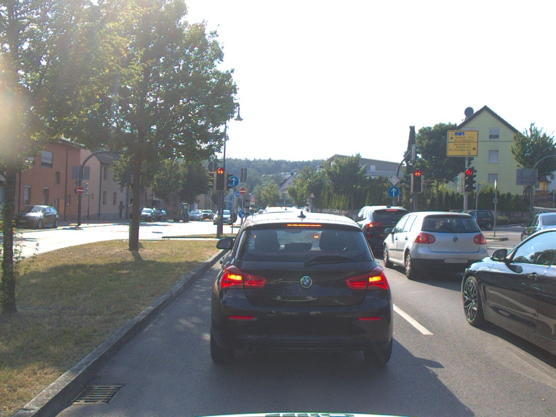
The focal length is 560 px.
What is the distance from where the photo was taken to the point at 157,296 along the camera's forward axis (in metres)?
8.84

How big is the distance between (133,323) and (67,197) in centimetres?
5042

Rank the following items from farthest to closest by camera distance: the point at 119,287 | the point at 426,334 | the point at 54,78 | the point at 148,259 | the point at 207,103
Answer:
the point at 207,103
the point at 148,259
the point at 119,287
the point at 426,334
the point at 54,78

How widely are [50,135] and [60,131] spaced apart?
0.42ft

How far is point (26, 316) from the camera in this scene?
6862mm

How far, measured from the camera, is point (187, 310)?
328 inches

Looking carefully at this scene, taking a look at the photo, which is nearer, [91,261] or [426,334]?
[426,334]

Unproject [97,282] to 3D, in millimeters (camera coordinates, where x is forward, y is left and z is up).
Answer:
(10339, 3330, -1295)

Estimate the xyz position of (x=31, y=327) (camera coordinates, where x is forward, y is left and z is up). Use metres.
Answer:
(6.36, 2.79, -1.28)

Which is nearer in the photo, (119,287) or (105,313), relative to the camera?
(105,313)

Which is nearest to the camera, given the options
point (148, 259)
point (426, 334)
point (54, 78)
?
point (54, 78)

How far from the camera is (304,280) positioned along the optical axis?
484 centimetres

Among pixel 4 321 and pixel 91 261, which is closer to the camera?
pixel 4 321

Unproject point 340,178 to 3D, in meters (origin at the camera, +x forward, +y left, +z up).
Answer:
(61.20, -6.81, 3.13)

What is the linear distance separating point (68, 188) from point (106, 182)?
9.76m

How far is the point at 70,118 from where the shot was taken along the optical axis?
6.69 m

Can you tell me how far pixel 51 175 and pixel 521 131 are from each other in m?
46.7

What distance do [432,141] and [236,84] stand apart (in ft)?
129

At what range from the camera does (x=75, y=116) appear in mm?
7191

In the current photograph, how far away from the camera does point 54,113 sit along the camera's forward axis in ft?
21.5

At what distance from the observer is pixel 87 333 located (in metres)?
6.15

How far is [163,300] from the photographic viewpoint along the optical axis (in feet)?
27.4

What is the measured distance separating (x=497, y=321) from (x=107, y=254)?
39.8 feet
